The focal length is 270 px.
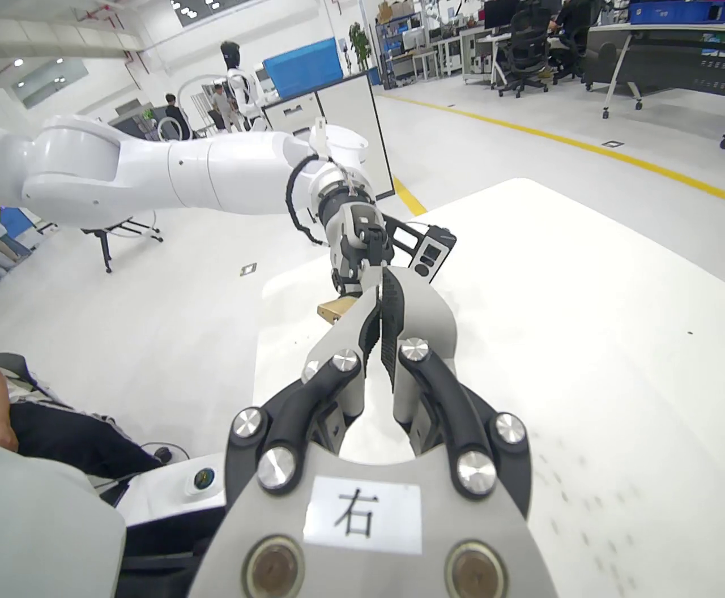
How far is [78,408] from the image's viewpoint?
1.564 m

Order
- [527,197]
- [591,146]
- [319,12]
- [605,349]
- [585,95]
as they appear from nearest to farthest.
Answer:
[605,349]
[527,197]
[591,146]
[585,95]
[319,12]

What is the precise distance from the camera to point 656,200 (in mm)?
1270

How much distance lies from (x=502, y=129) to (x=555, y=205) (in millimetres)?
2691

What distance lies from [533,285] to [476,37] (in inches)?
222.28

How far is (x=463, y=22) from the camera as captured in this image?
4336 millimetres

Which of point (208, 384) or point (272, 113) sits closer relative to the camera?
point (208, 384)

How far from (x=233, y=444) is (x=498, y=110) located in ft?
12.740

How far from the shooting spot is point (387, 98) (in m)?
5.132

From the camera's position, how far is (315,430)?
0.073 metres

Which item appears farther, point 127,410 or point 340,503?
point 127,410

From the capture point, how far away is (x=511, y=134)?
237.8cm

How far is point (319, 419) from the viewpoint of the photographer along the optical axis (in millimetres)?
74

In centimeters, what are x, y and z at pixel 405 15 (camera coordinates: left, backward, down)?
(-69.1, -438.8, -470.8)

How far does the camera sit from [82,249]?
3686mm

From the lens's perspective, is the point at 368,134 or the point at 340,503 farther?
the point at 368,134

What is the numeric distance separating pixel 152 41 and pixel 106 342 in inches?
201.45

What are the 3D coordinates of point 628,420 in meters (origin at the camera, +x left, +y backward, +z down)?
(-0.226, -0.216, 0.114)

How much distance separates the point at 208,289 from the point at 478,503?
7.837 ft

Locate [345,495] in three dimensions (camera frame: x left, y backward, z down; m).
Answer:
(0.005, -0.061, 0.048)

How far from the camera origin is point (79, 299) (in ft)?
9.379

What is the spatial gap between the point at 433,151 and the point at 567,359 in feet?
9.291

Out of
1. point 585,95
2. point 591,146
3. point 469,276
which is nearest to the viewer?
point 469,276
